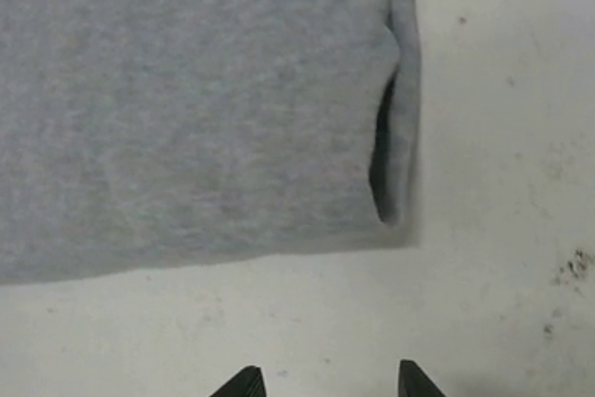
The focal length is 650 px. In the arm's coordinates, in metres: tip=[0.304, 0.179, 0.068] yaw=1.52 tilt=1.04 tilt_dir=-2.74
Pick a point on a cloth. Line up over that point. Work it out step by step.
Cloth: pixel (101, 81)
Going straight down, the gripper lands at: (436, 361)
Error right in the image ~ -0.155 m
Error up in the image ~ 0.113 m
Image right, in the arm's axes = (cos(yaw), sin(yaw)) = (cos(1.52), sin(1.52)) = (0.051, 0.999)
Image up, in the arm's axes = (-sin(yaw), cos(yaw)) = (-0.999, 0.051)
Move = error right * image right + error up * image up = -0.155 * (0.051, 0.999) + 0.113 * (-0.999, 0.051) = (-0.121, -0.149) m
New position = tip + move = (0.304, 0.179) + (-0.121, -0.149) = (0.183, 0.030) m
Distance to move = sqrt((-0.121)**2 + (-0.149)**2) = 0.192 m
Lined up to begin with (within 0.02 m)? 0.192 >= 0.02, so no
